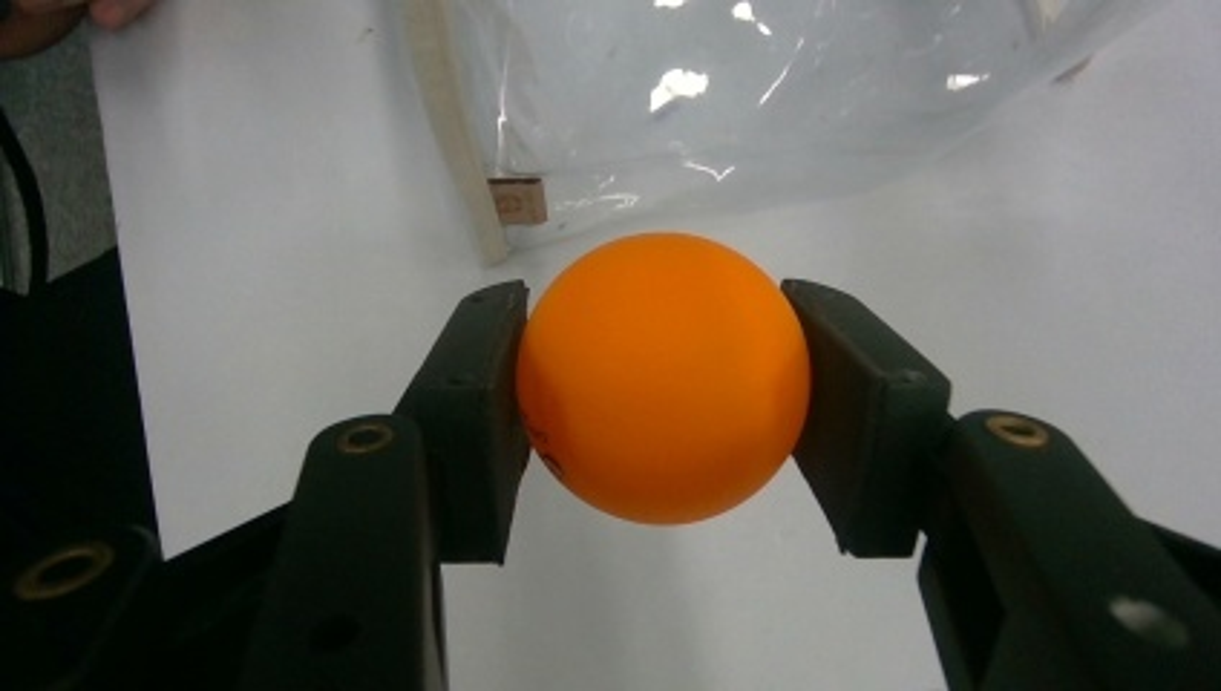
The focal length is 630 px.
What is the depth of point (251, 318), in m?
0.266
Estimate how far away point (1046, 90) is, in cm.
24.5
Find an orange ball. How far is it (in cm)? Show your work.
Location: (663, 361)
Edges: (563, 278), (765, 479)
Size in the image = √((765 − 563)² + (479 − 278)²) = 285 px
Physical size ≈ 4.1 cm
Distance = focal length × physical size / size in the image = 630 × 4.1 / 285 = 9.1 cm
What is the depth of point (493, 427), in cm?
7.8
